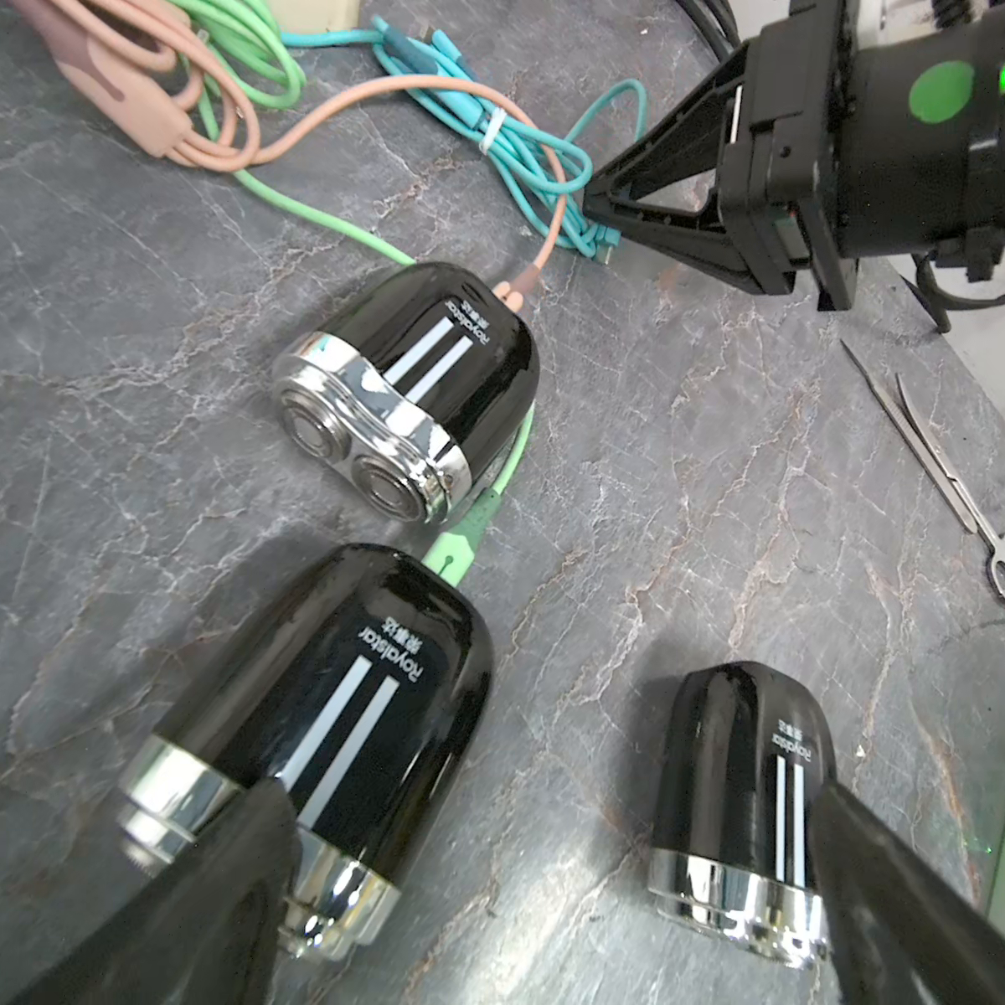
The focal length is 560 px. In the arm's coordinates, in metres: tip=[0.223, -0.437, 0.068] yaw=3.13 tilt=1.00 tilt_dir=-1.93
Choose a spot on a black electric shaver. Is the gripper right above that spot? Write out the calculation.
Black electric shaver: at (404, 392)
Going straight down, the gripper lands at: (448, 804)
Error right in the picture ≈ -0.030 m
Error up in the picture ≈ 0.083 m
Picture right, in the arm's axes = (cos(yaw), sin(yaw)) = (cos(3.13), sin(3.13)) = (-1.000, 0.012)
Picture up, in the arm's axes = (-sin(yaw), cos(yaw)) = (-0.012, -1.000)
Move = error right × picture right + error up × picture up = -0.030 × (-1.000, 0.012) + 0.083 × (-0.012, -1.000) = (0.029, -0.083) m
Target = tip + move = (0.223, -0.437) + (0.029, -0.083) = (0.252, -0.520) m
Length of the move = √(0.029² + (-0.083)²) = 0.088 m
Lined up (within 0.02 m)? 0.088 ≥ 0.02, so no
